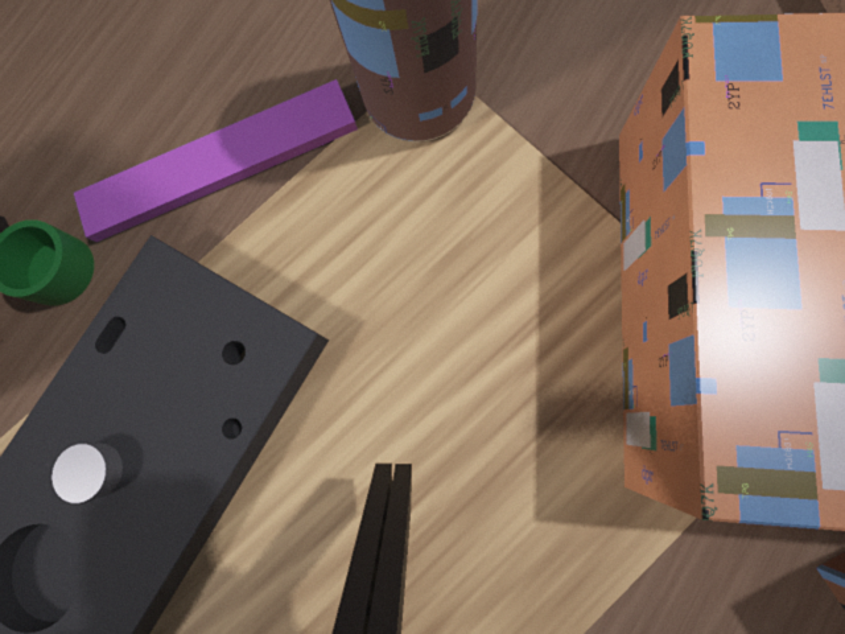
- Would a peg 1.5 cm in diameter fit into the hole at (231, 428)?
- No.
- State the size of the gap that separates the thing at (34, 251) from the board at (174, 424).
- Around 2.7 cm.
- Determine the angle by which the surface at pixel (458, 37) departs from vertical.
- Around 0 degrees.
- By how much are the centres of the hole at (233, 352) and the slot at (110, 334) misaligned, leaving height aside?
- Around 5.6 cm.
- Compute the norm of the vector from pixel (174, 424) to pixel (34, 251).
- Around 12.1 cm.
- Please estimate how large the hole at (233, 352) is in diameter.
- Around 1.0 cm.
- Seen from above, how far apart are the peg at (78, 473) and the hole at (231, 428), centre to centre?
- Around 5.8 cm.
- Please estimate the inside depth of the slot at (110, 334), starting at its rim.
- Around 1.1 cm.
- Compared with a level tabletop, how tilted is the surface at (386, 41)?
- Around 90 degrees.
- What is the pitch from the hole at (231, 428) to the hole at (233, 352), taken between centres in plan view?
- Around 3.0 cm.
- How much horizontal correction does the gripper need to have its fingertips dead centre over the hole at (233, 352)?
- Around 8.6 cm.
